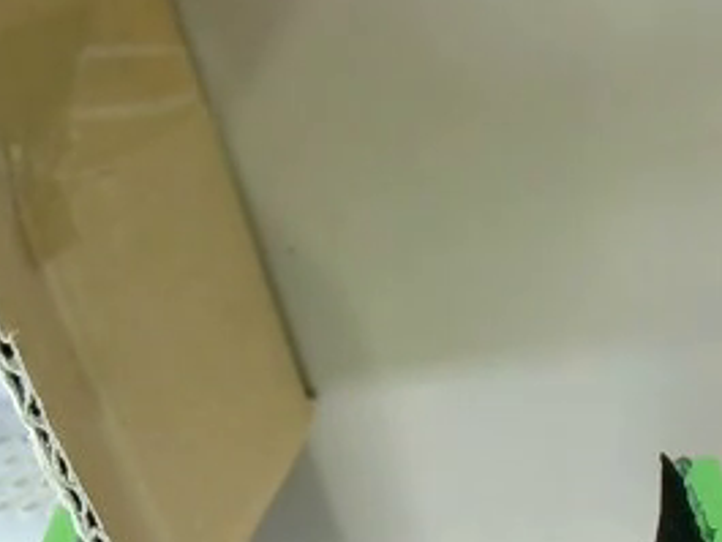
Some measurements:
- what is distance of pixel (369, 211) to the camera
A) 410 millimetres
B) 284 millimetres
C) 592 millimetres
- B
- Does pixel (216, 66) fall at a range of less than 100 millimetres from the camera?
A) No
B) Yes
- A
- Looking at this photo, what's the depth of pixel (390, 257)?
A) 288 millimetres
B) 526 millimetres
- A
